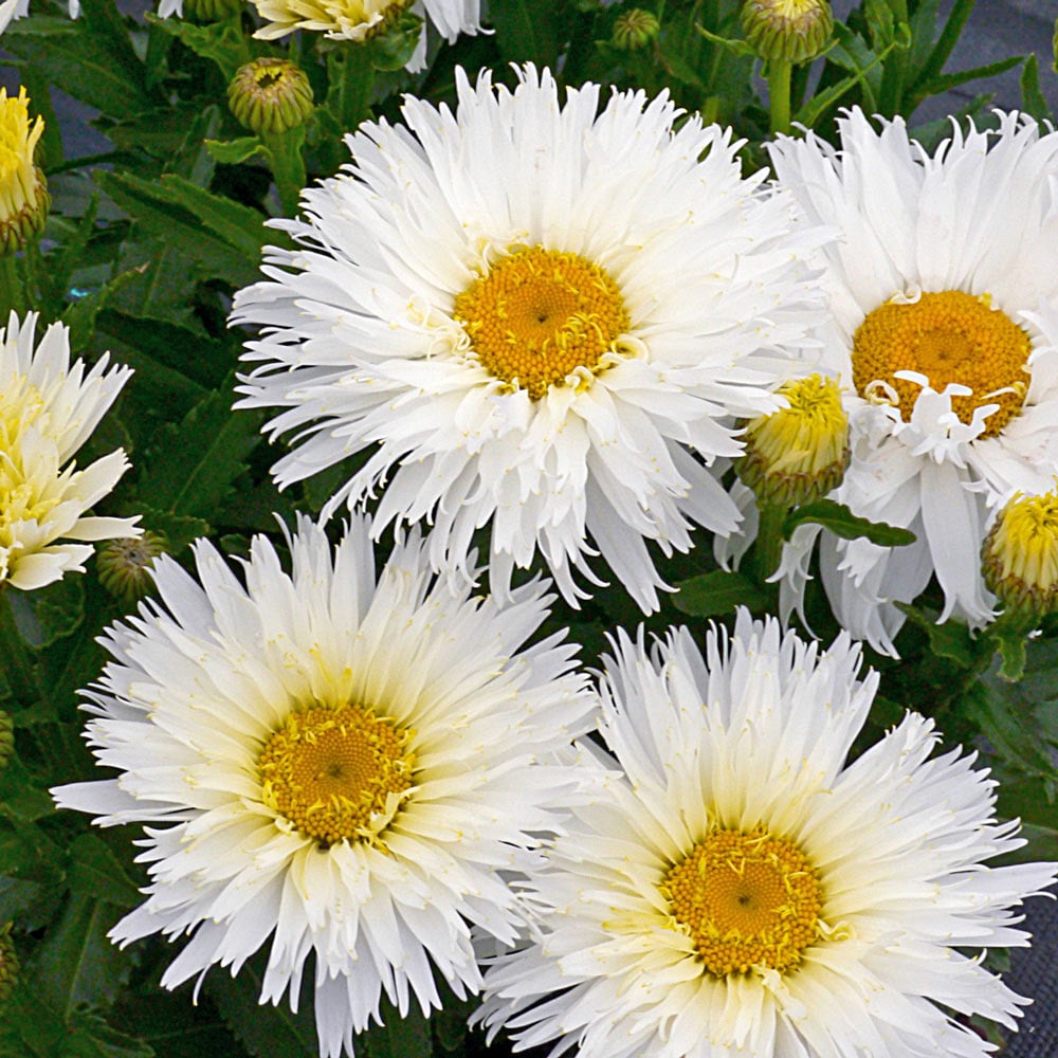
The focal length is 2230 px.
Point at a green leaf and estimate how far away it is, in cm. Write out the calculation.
Pixel: (194, 222)
Edge pixels: (96, 171), (259, 258)
Size in the image = √((259 − 96)² + (258 − 171)²) = 185 px
True size ≈ 3.6 cm
Depth = focal length × true size / size in the image = 2230 × 3.6 / 185 = 43.4 cm
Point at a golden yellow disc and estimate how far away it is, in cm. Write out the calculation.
Pixel: (944, 353)
Edge pixels: (853, 341), (1026, 366)
Size in the image = √((1026 − 853)² + (366 − 341)²) = 175 px
True size ≈ 3.4 cm
Depth = focal length × true size / size in the image = 2230 × 3.4 / 175 = 43.3 cm
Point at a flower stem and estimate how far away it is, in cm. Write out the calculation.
Pixel: (769, 541)
Edge pixels: (762, 584), (774, 504)
Size in the image = √((774 − 762)² + (584 − 504)²) = 81 px
True size ≈ 1.5 cm
Depth = focal length × true size / size in the image = 2230 × 1.5 / 81 = 41.3 cm
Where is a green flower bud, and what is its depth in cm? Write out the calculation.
Pixel: (798, 445)
Edge pixels: (767, 504), (833, 380)
Size in the image = √((833 − 767)² + (504 − 380)²) = 140 px
True size ≈ 2.4 cm
Depth = focal length × true size / size in the image = 2230 × 2.4 / 140 = 38.2 cm
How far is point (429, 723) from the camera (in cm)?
39.5
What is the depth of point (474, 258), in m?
0.406
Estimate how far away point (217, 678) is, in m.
0.385
